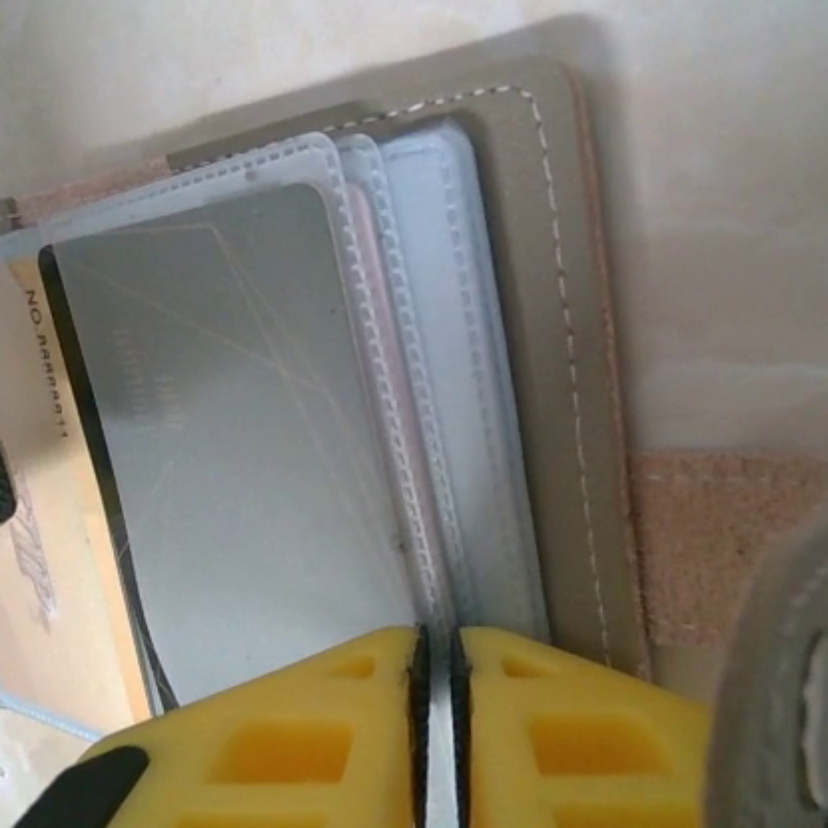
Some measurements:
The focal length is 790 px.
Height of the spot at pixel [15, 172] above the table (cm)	0.0
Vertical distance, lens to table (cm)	7.6
